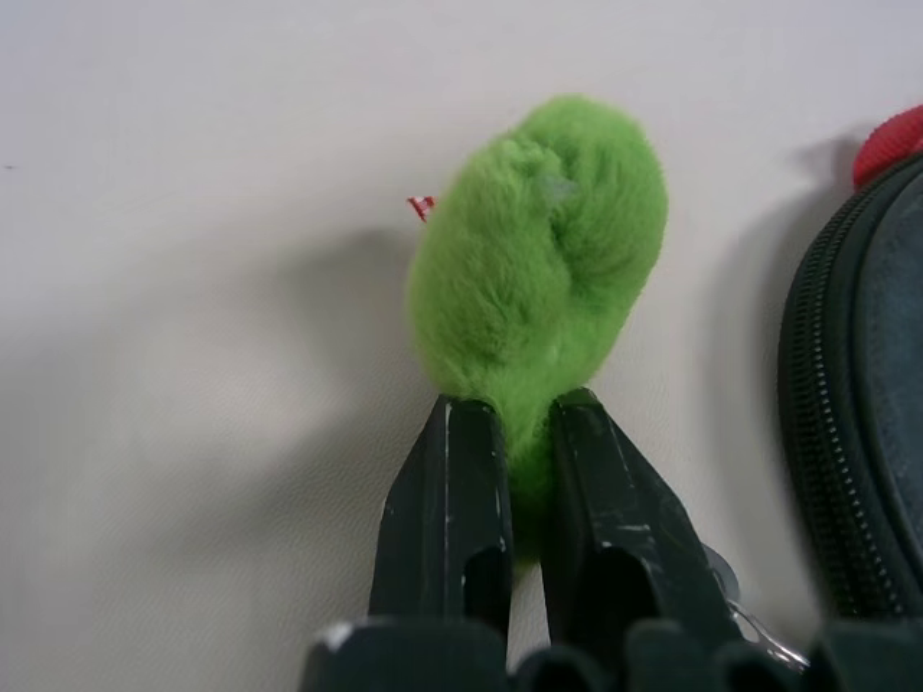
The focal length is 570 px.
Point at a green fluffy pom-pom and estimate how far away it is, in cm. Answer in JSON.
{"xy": [540, 245], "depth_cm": 7.6}
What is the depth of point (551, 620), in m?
0.075
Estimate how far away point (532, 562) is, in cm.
8.3
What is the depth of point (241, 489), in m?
0.100
